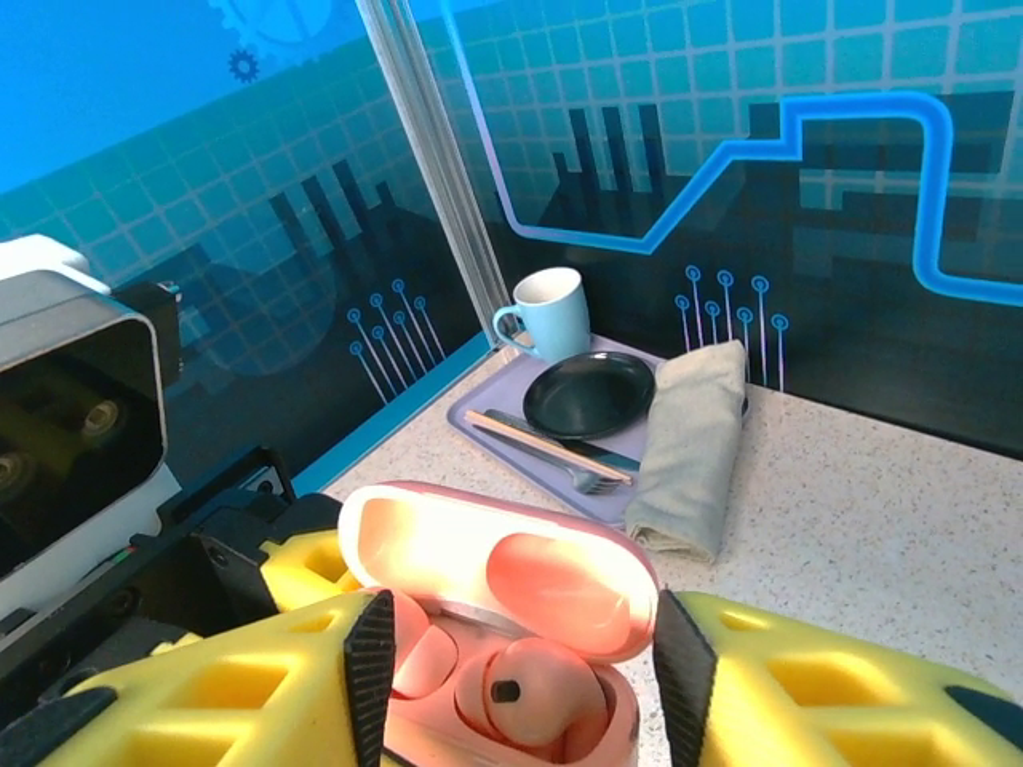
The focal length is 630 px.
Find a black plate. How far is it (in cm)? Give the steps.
Pixel: (589, 395)
Edges: (525, 396), (652, 396)
Span in pixels = 652 − 525 = 127 px
Real span ≈ 14.7 cm
Distance = focal length × real span / span in pixels = 630 × 14.7 / 127 = 72.9 cm
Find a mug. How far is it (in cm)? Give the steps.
Pixel: (549, 312)
Edges: (530, 275), (548, 361)
Span in pixels = √((548 − 530)² + (361 − 275)²) = 88 px
Real span ≈ 10.9 cm
Distance = focal length × real span / span in pixels = 630 × 10.9 / 88 = 78.0 cm
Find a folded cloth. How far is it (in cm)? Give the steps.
Pixel: (691, 448)
Edges: (646, 438), (738, 454)
Span in pixels = √((738 − 646)² + (454 − 438)²) = 93 px
Real span ≈ 8.9 cm
Distance = focal length × real span / span in pixels = 630 × 8.9 / 93 = 60.3 cm
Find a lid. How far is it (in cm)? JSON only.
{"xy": [496, 560], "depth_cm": 10.5}
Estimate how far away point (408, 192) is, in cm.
80.5
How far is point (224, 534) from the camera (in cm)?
14.1
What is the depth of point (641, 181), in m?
0.623
